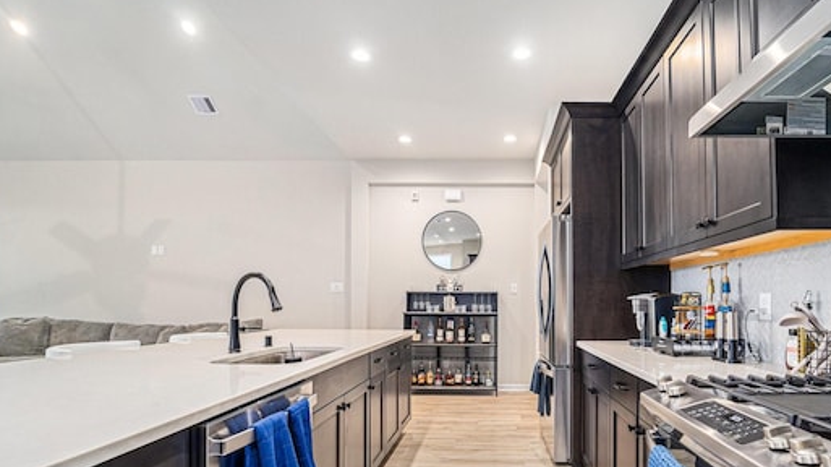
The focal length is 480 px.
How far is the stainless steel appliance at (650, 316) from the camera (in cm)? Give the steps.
Edges: (651, 292), (651, 345)
Real size ~ 29.4 cm
Size in the image = 345 - 292 = 53 px
Distance = focal length * real size / size in the image = 480 * 29.4 / 53 = 266.3 cm
